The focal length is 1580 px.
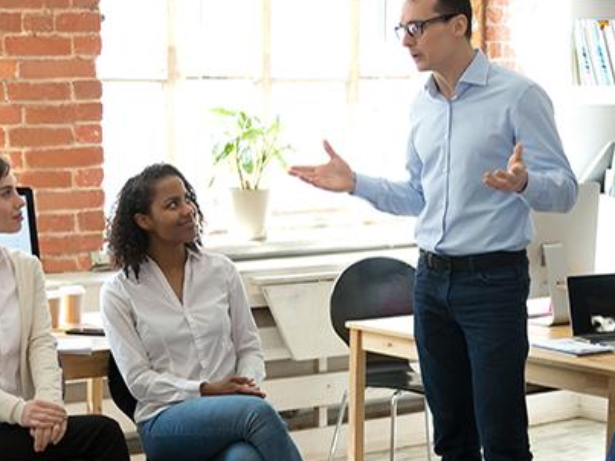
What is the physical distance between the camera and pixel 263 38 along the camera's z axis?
6.14 m

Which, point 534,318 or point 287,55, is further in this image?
point 287,55

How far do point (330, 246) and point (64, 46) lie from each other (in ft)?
4.63

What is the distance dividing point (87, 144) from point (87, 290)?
51 centimetres

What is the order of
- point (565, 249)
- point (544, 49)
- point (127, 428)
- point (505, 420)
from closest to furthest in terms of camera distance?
point (505, 420), point (565, 249), point (127, 428), point (544, 49)

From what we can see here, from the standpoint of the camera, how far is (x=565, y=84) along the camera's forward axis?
6402 mm

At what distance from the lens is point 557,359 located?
408cm

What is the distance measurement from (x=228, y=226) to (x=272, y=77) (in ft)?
2.08

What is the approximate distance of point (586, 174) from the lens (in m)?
6.53

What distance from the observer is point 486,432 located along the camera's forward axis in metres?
3.86

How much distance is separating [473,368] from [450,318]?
151 millimetres

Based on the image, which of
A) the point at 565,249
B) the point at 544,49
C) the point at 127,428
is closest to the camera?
the point at 565,249

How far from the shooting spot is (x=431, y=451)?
5.84 meters

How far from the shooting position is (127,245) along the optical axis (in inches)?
163

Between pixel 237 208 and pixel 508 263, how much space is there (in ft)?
7.18

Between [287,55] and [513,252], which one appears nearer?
[513,252]

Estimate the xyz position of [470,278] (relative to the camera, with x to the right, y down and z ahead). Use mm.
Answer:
(393, 116, 3829)

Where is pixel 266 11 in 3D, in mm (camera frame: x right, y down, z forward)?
(-160, -850, 6132)

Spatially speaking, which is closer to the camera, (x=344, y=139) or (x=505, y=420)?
(x=505, y=420)

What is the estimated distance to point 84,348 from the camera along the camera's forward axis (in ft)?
13.6

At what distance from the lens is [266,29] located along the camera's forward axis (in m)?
6.14

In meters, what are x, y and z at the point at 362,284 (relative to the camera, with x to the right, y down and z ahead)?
(0.18, 0.18, 5.14)

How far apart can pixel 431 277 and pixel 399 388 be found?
3.65 feet
